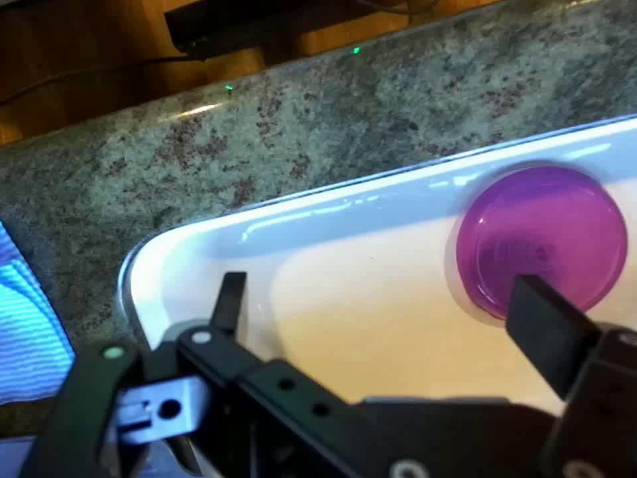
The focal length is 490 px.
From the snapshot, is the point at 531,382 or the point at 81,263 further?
the point at 531,382

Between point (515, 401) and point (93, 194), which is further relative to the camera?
point (515, 401)

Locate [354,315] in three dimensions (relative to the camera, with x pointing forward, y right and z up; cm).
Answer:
(63.1, 4.6, -9.9)

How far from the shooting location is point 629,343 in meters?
0.119

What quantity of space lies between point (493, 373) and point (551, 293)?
54.9 centimetres

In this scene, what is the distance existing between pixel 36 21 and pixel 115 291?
1222 mm

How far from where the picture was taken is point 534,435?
90 mm

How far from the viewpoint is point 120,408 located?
0.095 metres

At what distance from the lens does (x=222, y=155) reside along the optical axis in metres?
0.537

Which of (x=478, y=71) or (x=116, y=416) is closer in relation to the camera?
(x=116, y=416)

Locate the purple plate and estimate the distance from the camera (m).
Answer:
(553, 225), 0.554 m

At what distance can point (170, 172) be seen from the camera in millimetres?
543

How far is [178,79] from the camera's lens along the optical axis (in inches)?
56.20

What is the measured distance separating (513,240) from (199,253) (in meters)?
0.369

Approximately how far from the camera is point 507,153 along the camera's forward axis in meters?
0.548

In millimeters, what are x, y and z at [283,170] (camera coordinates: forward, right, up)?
(543, -39, 76)

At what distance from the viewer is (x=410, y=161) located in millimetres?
542

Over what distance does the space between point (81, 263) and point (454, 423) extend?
0.584 m
